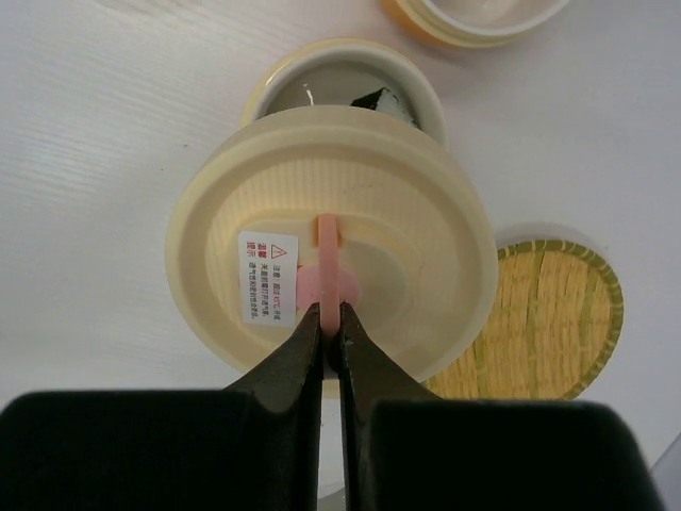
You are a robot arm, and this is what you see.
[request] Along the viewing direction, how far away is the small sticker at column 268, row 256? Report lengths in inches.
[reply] Approx. 6 inches.
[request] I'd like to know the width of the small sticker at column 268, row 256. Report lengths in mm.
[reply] Approx. 20 millimeters.
